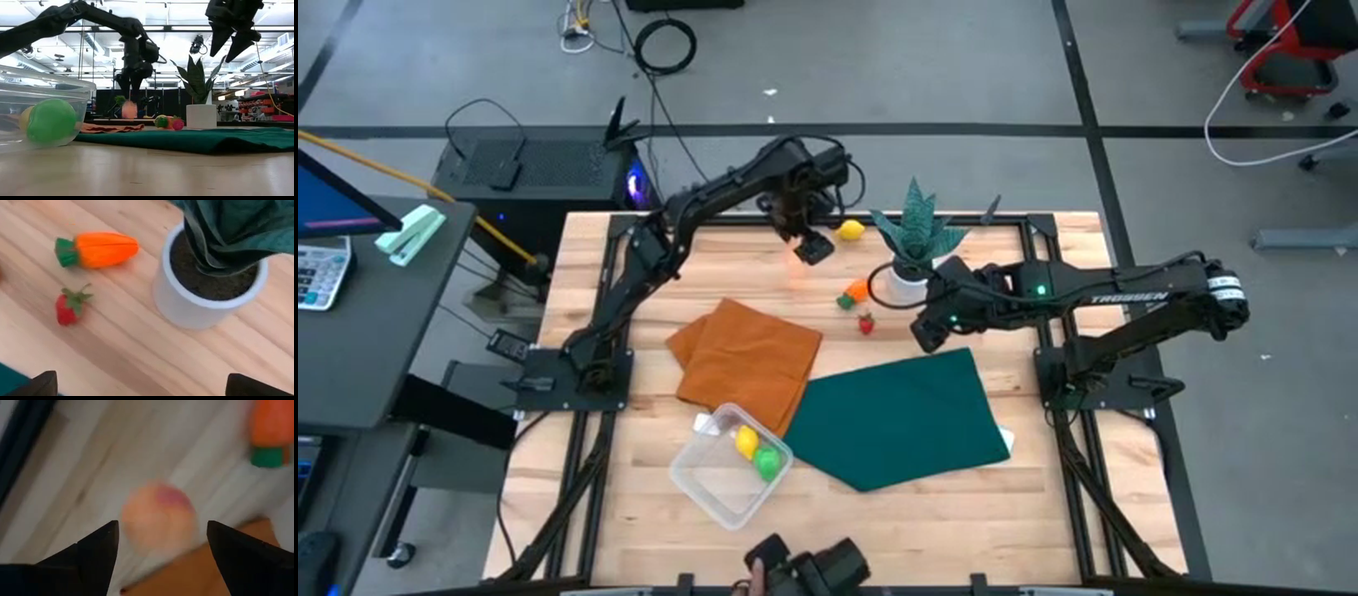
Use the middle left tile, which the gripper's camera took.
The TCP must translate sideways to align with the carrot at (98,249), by 2.7cm to the left.
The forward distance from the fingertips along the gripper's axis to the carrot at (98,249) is 21.3cm.
